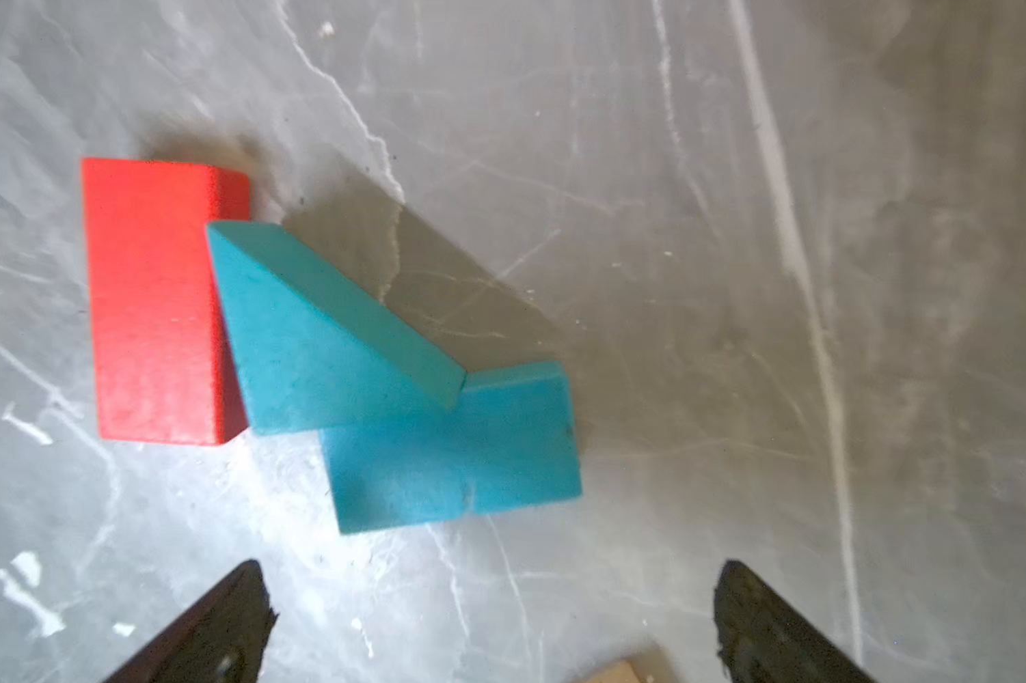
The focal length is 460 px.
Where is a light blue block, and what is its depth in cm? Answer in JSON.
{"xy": [332, 363], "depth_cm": 9.3}
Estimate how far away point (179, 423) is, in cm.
10.8
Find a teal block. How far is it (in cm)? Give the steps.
Pixel: (487, 457)
Edges: (327, 468), (573, 427)
Span in the image = sqrt((573 - 327)^2 + (468 - 427)^2) = 249 px
Physical span: about 5.9 cm
Depth = focal length * physical span / span in the image = 460 * 5.9 / 249 = 10.9 cm
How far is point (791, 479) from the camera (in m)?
0.12
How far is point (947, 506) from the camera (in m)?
0.13
